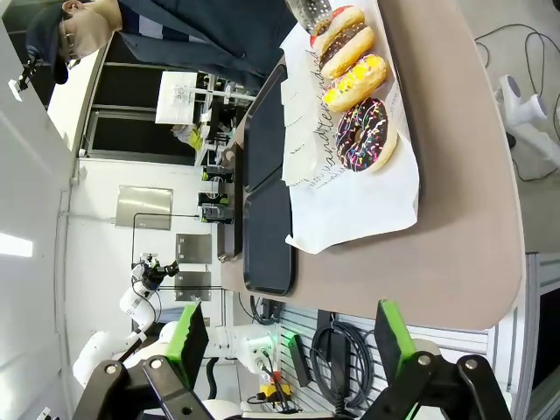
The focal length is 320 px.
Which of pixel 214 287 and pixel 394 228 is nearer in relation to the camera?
pixel 394 228

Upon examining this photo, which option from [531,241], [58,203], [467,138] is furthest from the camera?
[58,203]

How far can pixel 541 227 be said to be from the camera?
31.60 inches

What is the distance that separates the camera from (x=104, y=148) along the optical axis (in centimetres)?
378.5

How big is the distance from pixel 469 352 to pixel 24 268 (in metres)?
3.468

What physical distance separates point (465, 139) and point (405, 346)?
0.227m

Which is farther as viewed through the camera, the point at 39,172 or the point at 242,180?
the point at 39,172

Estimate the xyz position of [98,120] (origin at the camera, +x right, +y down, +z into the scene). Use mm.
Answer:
(-2427, -1368, 3780)

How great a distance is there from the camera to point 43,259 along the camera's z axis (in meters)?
2.855

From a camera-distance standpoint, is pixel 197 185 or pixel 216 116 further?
pixel 197 185

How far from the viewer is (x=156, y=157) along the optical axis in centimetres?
398.5

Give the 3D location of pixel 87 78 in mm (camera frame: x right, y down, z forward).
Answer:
(-2418, -1828, 3344)

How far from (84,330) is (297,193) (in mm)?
4014

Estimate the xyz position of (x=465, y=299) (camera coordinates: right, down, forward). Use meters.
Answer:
(0.167, 0.070, 0.241)

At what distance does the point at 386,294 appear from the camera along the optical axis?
0.346m

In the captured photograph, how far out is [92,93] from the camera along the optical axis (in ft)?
11.927

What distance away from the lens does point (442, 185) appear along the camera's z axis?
0.274m

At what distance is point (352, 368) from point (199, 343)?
24.98 inches

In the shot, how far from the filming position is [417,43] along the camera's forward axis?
11.52 inches

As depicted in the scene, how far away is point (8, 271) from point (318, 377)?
9.546 feet

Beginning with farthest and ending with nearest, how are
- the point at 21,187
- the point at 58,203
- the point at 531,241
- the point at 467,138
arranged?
the point at 58,203 > the point at 21,187 > the point at 531,241 > the point at 467,138

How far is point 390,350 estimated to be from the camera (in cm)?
10.4

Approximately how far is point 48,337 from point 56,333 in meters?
0.208
